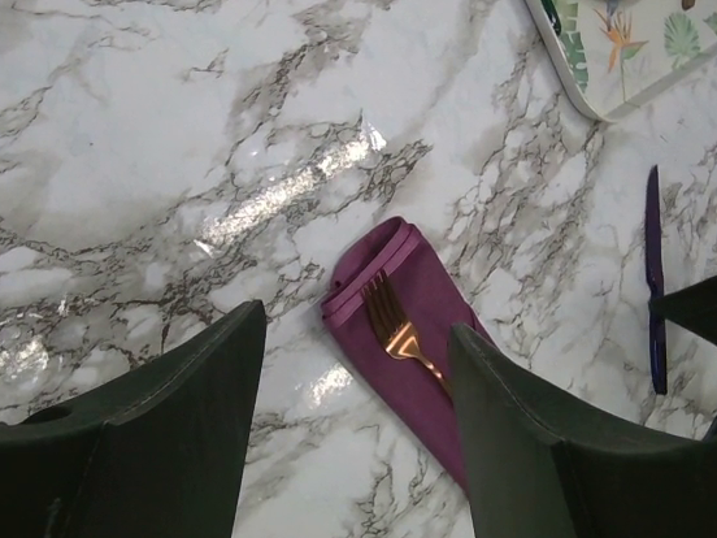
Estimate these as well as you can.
[request] Is point [548, 172] further back in the scene than point [170, 524]? Return a boolean.
[reply] True
[request] How far back is point [707, 432] relative to point [386, 60], as seen by the camera?
[reply] 13.2 cm
[request] What is the distance between the camera and point [437, 185]?
[reply] 35.7 cm
[request] Estimate the camera's range to point [577, 191].
[reply] 42.6 cm
